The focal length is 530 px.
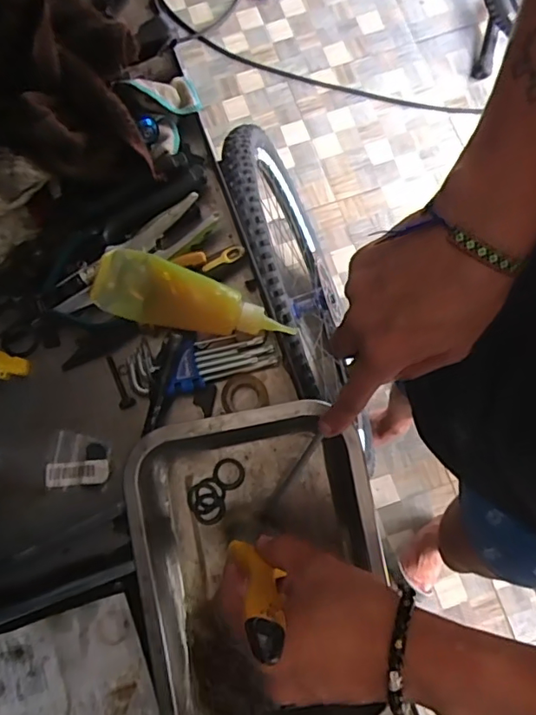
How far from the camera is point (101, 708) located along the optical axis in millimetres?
435

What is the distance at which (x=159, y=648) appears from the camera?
398 millimetres

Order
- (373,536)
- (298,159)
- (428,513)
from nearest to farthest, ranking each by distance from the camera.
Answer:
(373,536) < (428,513) < (298,159)

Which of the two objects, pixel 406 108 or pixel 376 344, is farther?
pixel 406 108

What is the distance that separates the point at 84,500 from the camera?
1.524ft

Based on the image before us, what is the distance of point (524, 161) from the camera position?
278 mm

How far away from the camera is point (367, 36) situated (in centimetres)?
160.9

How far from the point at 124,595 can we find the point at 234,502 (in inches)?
4.67

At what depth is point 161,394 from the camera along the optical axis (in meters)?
0.46

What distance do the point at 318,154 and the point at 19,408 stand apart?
1258 mm

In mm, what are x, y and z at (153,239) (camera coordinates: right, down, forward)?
(-107, -110, 496)

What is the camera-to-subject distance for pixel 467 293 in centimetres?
29.3

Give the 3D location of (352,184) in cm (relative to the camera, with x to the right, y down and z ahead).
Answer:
(24.1, -49.3, 151.4)

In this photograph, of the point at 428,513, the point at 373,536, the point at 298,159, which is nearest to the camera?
the point at 373,536

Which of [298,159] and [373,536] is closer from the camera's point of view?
[373,536]

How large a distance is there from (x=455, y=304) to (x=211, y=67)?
151.0cm

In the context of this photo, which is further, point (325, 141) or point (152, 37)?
point (325, 141)

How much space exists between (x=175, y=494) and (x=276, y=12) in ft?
5.38

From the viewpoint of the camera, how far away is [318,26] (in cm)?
157.6

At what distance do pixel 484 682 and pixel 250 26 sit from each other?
1.75 metres

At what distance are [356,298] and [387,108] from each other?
1442 millimetres

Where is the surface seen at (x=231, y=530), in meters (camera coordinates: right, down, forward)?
(-0.030, 0.141, 0.434)

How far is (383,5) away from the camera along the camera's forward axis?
163.6cm
